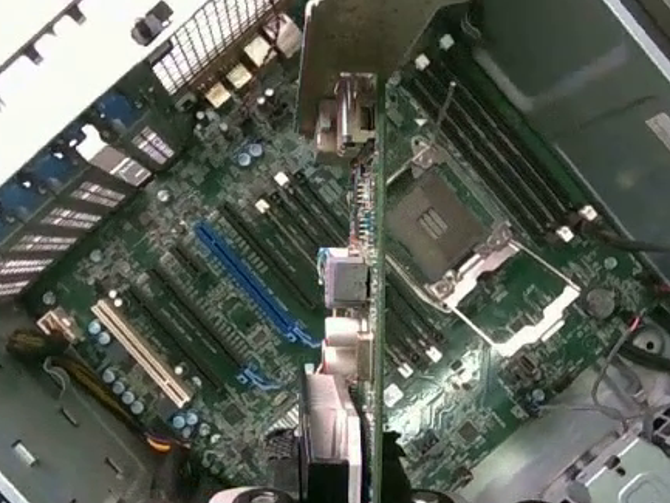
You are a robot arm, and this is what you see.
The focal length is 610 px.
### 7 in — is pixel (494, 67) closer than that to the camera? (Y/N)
N.

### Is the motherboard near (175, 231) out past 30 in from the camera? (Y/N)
N.

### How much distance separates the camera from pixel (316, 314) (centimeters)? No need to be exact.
40 cm.

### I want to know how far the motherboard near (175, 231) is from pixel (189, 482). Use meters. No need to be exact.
Straight line: 0.16 m.

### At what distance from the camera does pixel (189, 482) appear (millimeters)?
It's roughly 343 mm from the lens.

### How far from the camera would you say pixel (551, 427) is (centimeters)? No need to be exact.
Roughly 42 cm from the viewpoint.

